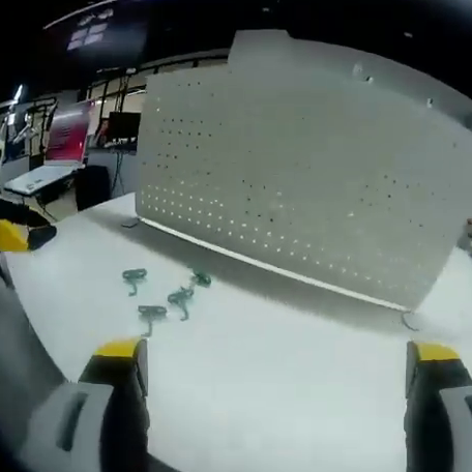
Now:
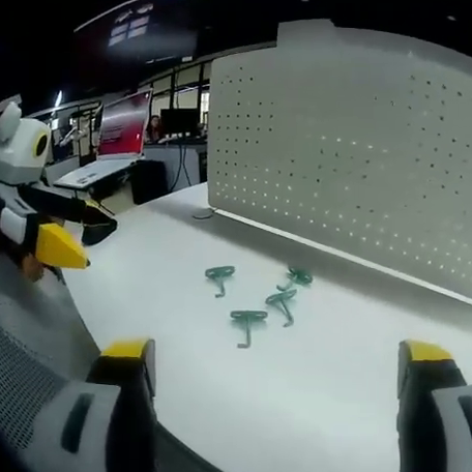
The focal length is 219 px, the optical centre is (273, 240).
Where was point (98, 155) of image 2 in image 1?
[45, 160]
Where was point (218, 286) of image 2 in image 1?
[132, 286]
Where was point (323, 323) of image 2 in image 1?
[218, 320]
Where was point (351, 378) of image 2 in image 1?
[239, 369]
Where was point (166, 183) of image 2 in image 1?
[108, 188]
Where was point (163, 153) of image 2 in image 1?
[107, 158]
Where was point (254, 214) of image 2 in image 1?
[176, 225]
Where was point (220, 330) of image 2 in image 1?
[130, 323]
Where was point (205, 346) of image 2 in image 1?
[116, 335]
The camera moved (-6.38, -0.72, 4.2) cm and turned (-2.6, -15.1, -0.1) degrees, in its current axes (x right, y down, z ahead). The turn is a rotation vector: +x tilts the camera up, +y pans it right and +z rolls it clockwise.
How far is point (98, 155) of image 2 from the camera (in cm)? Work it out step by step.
Match in image 1: (45, 160)
Lens distortion: too large to triangulate
Estimated depth ≈ 64.4 cm
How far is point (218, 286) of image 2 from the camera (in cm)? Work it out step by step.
Match in image 1: (132, 286)
Lens distortion: too large to triangulate
Estimated depth ≈ 30.6 cm
